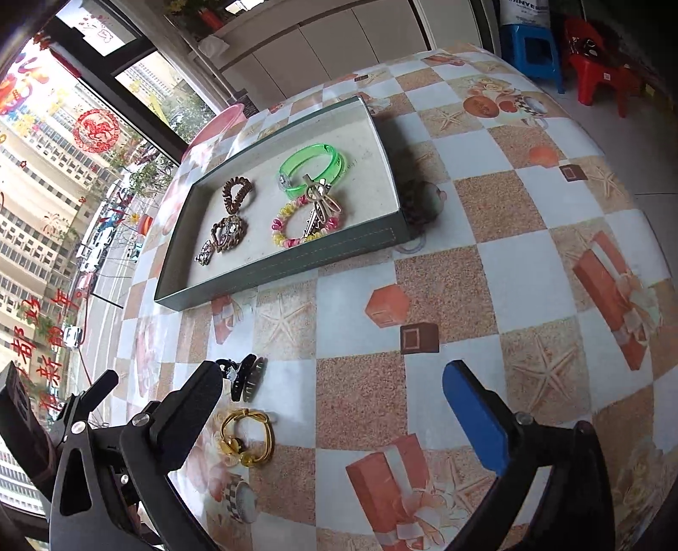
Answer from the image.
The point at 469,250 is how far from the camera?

17.1 centimetres.

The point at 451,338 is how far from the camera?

15.2 centimetres.

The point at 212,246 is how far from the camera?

29.8 centimetres.

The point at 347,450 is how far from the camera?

14.5 centimetres.

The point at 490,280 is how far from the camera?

15.6 centimetres.

